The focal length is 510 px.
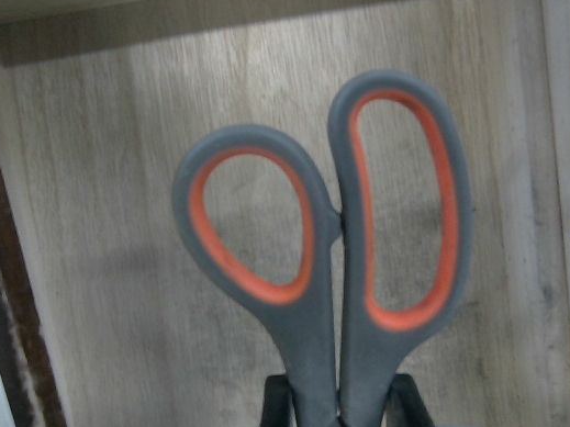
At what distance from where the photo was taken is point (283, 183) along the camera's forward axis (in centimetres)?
22.5

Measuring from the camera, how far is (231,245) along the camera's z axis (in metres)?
0.230

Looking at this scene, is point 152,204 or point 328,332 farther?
point 152,204

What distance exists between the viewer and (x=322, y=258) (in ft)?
0.456

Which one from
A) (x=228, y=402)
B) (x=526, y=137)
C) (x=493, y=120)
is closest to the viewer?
(x=526, y=137)

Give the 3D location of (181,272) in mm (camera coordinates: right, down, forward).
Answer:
(-47, 27, 233)

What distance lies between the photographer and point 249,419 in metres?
0.238

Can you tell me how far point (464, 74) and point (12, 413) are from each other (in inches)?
8.11

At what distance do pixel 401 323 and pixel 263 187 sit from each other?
10.3 cm

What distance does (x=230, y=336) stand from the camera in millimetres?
234

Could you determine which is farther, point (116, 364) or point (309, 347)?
point (116, 364)

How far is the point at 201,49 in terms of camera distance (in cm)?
22.0

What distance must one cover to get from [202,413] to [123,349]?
48 millimetres

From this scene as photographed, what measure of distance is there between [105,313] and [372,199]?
0.437 ft

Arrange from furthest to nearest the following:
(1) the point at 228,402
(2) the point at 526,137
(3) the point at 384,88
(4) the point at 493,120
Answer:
(1) the point at 228,402, (4) the point at 493,120, (2) the point at 526,137, (3) the point at 384,88

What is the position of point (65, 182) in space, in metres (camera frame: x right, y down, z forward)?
(-0.099, -0.014, 0.234)

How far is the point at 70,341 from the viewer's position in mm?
241

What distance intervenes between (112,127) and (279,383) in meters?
0.140

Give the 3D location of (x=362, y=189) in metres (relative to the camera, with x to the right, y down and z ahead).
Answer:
(0.021, -0.006, 0.136)

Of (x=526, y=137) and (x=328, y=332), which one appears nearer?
(x=328, y=332)

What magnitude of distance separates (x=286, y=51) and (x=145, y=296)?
0.415 feet

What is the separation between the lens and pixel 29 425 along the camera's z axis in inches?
6.12

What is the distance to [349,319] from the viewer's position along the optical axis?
141mm
